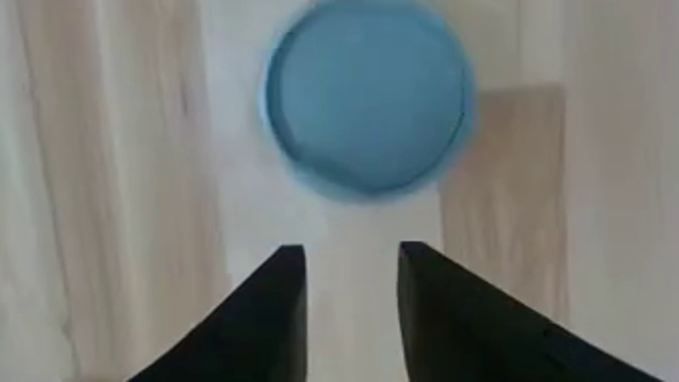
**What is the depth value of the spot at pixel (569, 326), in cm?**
25.8 centimetres.

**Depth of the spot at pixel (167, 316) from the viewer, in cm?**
27.8 centimetres.

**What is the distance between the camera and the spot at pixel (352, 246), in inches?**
10.3 inches.

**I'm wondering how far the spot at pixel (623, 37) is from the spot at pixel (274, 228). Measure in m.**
0.147 metres.

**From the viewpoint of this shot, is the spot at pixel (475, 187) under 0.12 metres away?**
No.

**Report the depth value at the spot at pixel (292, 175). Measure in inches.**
10.2 inches.

